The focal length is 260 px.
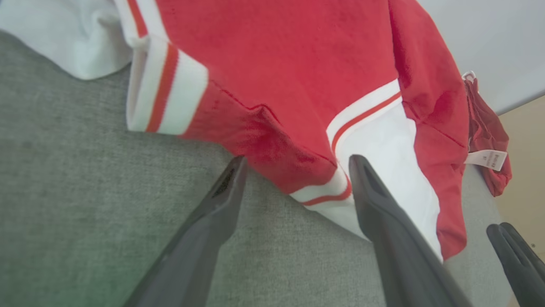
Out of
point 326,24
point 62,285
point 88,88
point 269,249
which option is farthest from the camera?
point 326,24

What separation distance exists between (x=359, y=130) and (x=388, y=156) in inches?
1.41

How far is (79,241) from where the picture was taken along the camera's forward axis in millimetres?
87

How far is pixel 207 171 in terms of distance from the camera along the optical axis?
11.9 centimetres

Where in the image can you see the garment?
(284, 50)

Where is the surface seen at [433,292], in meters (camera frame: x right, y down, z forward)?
(0.037, 0.032, 0.053)

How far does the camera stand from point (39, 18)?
0.10 m

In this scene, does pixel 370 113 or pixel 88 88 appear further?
pixel 370 113

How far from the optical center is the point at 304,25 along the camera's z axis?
0.14m

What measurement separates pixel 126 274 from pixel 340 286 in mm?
116

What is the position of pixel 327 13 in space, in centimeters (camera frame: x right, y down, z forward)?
(3.4, -8.5, 15.1)

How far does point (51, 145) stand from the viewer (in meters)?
0.09

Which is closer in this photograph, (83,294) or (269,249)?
(83,294)

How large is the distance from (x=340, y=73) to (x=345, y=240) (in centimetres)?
10.7

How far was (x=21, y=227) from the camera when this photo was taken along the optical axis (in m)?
0.08

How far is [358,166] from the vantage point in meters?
0.09

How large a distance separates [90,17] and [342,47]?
0.13 meters

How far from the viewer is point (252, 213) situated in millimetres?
127
